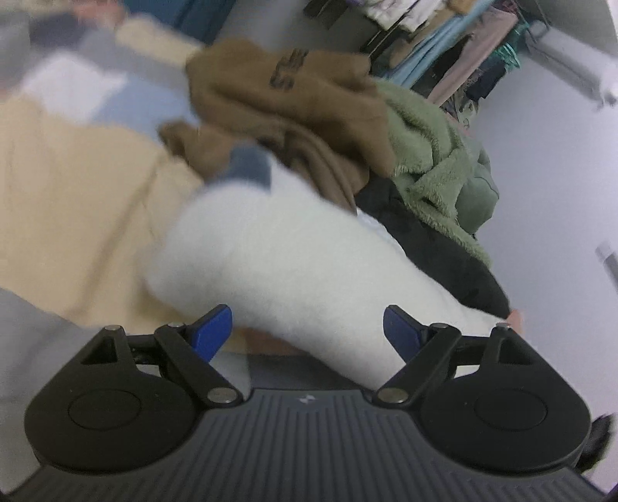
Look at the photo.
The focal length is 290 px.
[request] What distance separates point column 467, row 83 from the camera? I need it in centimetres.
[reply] Roughly 142.3 centimetres.
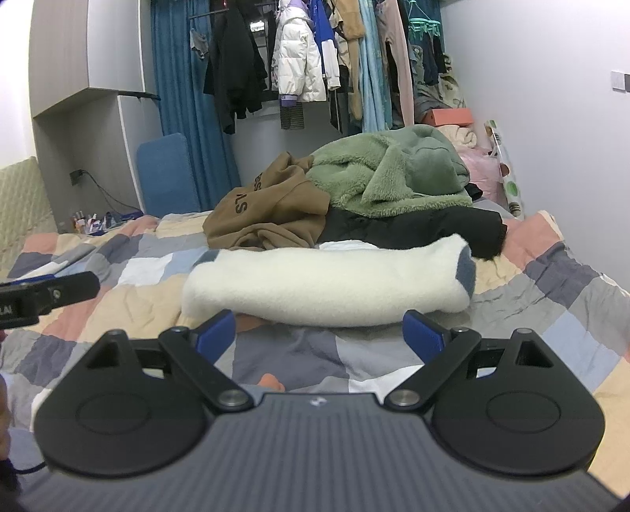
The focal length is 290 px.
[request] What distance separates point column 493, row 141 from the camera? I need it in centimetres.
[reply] Roughly 177.0 centimetres.
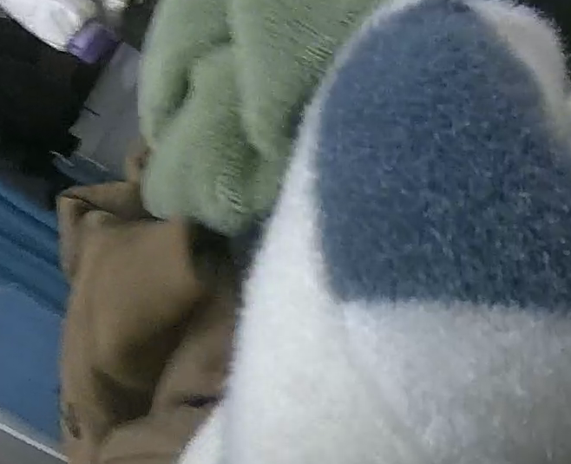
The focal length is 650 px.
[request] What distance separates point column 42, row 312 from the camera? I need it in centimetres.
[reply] Roughly 162.9 centimetres.
